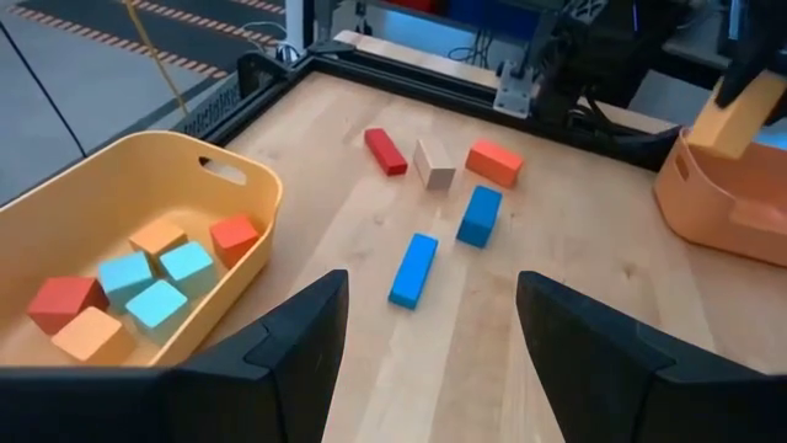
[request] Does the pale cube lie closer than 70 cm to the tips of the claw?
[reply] yes
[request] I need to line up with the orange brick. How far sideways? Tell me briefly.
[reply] About 10.3 cm to the right.
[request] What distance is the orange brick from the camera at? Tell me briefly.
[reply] Its depth is about 47.1 cm.
